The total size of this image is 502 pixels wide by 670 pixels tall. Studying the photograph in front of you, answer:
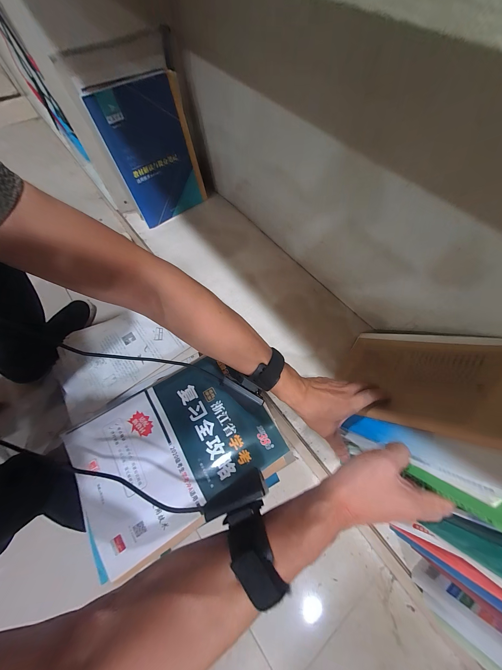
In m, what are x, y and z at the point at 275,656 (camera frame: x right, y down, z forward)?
(0.045, 0.579, 0.409)

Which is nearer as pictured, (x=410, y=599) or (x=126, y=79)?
(x=410, y=599)

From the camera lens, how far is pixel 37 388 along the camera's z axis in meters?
0.629

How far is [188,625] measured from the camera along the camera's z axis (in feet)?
0.571

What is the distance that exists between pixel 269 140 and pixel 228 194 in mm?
282

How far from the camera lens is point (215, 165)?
0.702 m

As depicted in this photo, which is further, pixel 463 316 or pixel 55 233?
pixel 463 316

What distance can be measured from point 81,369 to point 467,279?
2.580ft

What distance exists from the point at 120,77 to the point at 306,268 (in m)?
0.598

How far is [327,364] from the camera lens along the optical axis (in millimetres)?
508

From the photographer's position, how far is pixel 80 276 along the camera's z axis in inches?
8.48

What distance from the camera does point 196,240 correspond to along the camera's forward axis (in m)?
0.686

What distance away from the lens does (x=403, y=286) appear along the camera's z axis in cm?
42.7

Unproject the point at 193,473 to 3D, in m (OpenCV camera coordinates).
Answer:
(-0.088, 0.211, 0.348)

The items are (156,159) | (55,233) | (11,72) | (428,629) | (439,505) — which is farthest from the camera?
(11,72)

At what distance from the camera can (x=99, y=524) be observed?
1.043ft

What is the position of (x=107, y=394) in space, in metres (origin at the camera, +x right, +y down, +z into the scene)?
(-0.339, 0.141, 0.536)

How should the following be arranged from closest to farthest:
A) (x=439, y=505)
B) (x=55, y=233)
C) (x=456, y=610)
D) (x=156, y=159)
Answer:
(x=55, y=233)
(x=439, y=505)
(x=456, y=610)
(x=156, y=159)

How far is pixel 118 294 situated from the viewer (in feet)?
0.792

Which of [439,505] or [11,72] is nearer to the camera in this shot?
[439,505]

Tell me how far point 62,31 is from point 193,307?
0.633m

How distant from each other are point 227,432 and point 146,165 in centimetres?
69.2

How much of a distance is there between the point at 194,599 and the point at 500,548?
29.7cm
